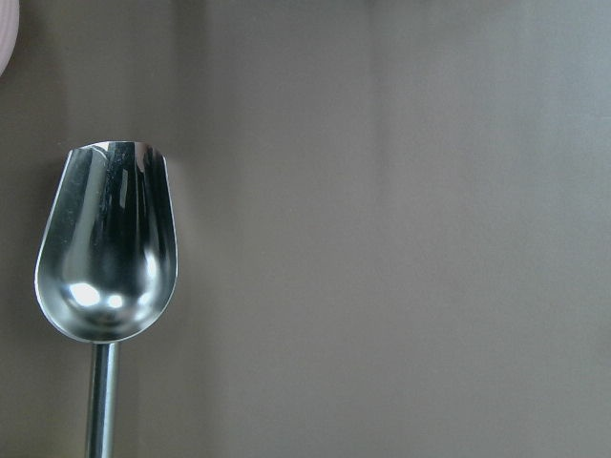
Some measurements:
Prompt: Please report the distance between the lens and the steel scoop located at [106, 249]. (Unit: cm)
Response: It's about 32 centimeters away.

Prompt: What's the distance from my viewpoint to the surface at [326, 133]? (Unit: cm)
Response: 36 centimeters.

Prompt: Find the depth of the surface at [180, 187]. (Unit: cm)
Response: Around 35 centimeters.

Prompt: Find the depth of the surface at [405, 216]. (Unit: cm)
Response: Estimated at 37 centimeters.

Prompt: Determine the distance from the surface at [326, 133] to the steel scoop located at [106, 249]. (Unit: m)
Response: 0.19 meters

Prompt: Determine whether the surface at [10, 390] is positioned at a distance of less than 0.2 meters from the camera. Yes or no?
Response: No.

